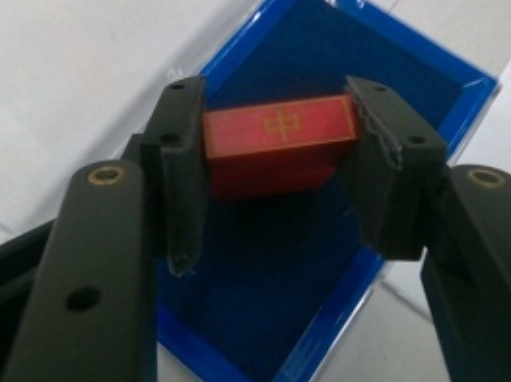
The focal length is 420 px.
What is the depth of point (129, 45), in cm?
16.3
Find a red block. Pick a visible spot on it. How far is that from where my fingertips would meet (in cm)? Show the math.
Where the fingertips would meet: pixel (263, 133), depth ≈ 10.8 cm
Red block: pixel (280, 144), depth ≈ 9.7 cm
Ahead = object depth − fingertip depth = 9.7 − 10.8 = -1.1 cm
Right of the fingertips ≈ 0.3 cm
Down from the fingertips ≈ 0.3 cm
Total distance = √(ahead² + right² + down²) = √((-1.1)² + 0.3² + 0.3²) = 1.2 cm
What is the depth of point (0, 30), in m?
0.16
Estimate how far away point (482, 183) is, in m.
0.07
